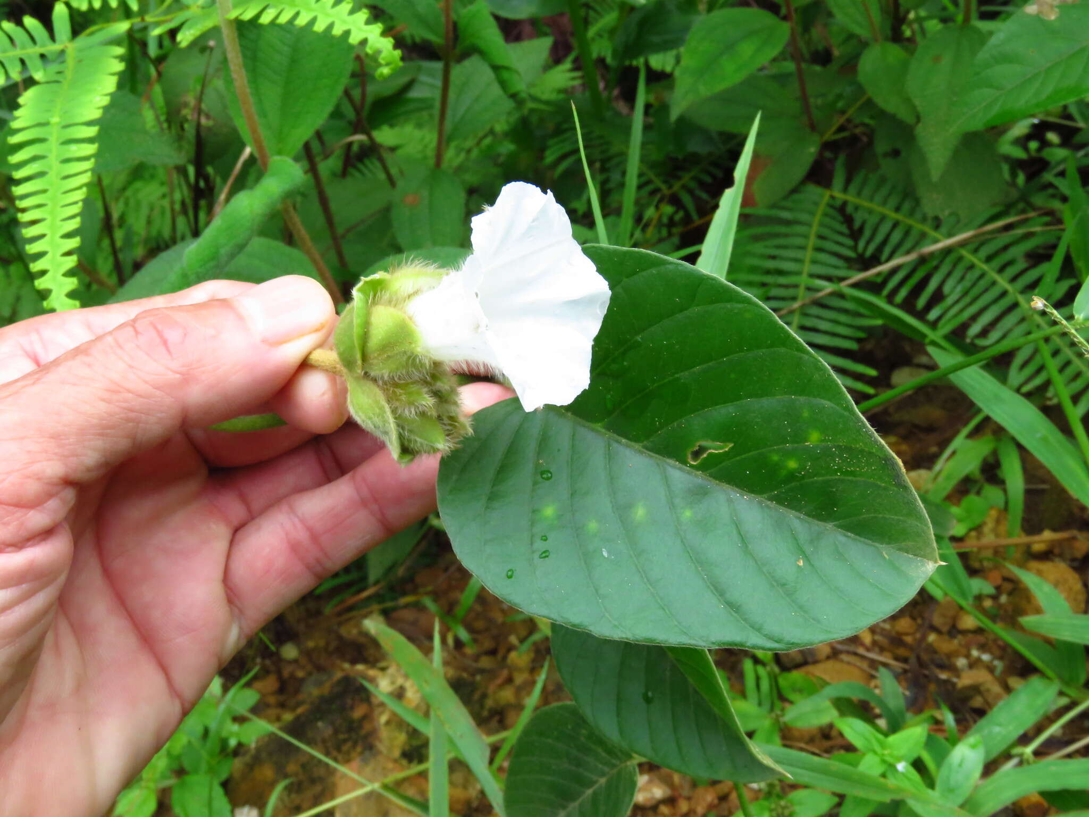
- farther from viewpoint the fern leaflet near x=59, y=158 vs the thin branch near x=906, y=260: the thin branch
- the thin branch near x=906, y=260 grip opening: 0.4 centimetres
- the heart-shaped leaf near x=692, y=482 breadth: 8.6 centimetres
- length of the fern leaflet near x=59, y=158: 9.1 centimetres
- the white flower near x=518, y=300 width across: 5.4 centimetres
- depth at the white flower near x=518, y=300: 24.9 centimetres
